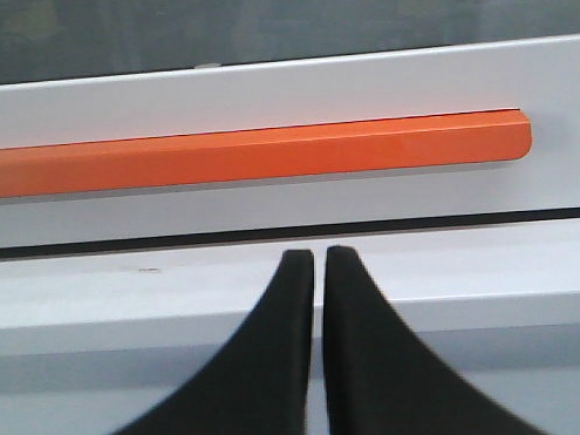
[INFO] L/R of the orange bar at (x=496, y=135) w.r.t. gripper: Right
[INFO] the orange bar at (x=496, y=135) ahead of fingertips along the gripper's pointing direction: 7.6in
